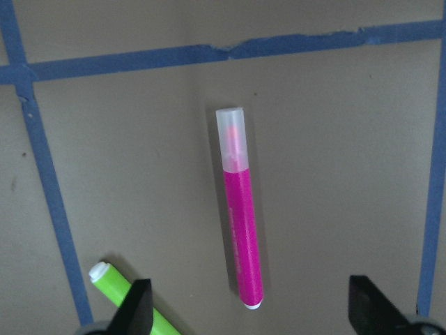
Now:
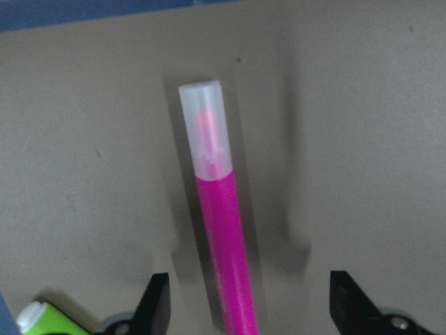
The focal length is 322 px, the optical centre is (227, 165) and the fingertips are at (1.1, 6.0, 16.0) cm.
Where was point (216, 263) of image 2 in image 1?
[235, 232]
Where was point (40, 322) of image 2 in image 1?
[105, 275]
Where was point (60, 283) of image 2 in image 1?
[120, 248]
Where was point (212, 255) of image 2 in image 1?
[232, 228]
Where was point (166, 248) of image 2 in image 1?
[199, 223]
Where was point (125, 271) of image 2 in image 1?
[167, 241]
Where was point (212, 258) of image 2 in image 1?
[232, 231]
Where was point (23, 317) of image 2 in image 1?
[93, 271]
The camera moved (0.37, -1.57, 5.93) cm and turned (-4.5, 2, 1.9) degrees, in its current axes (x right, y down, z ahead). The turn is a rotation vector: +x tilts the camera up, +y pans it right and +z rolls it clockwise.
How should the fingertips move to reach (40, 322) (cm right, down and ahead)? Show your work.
In image 1: (105, 275)
Lens distortion: small
Corrected for the turn = (105, 275) rotated by (4.5, -2, -1.9) degrees = (98, 253)
Parallax in y = 253 − 322 = -69 px
Pixels from centre = 253 − 165 = 88 px
Depth = (focal length × move down − pixels from centre × move ahead) ÷ parallax = (322 × (-1.57) − 88 × 5.93) ÷ (-69) = (-505.54 − 521.84) ÷ (-69) = -1027.38 ÷ (-69) = 14.9 cm
Right of the camera = (x − centre x) × depth ÷ focal length = (40 − 227) × 14.9 ÷ 322 = -8.7 cm
Down from the camera = (y − centre y) × depth ÷ focal length = (322 − 165) × 14.9 ÷ 322 = 7.3 cm
Offset = (right, down, depth) − fingertips = (-8.7, 7.3, 14.9) − (1.1, 6.0, 16.0) = (-9.8, 1.3, -1.1) cm
Between the fingers? no
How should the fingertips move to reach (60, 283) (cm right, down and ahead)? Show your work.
In image 1: (120, 248)
Lens distortion: small
Corrected for the turn = (120, 248) rotated by (4.5, -2, -1.9) degrees = (112, 226)
Parallax in y = 226 − 283 = -57 px
Pixels from centre = 226 − 165 = 61 px
Depth = (focal length × move down − pixels from centre × move ahead) ÷ parallax = (322 × (-1.57) − 61 × 5.93) ÷ (-57) = (-505.54 − 361.73) ÷ (-57) = -867.27 ÷ (-57) = 15.2 cm
Right of the camera = (x − centre x) × depth ÷ focal length = (60 − 227) × 15.2 ÷ 322 = -7.9 cm
Down from the camera = (y − centre y) × depth ÷ focal length = (283 − 165) × 15.2 ÷ 322 = 5.6 cm
Offset = (right, down, depth) − fingertips = (-7.9, 5.6, 15.2) − (1.1, 6.0, 16.0) = (-9.0, -0.4, -0.8) cm
Between the fingers? no
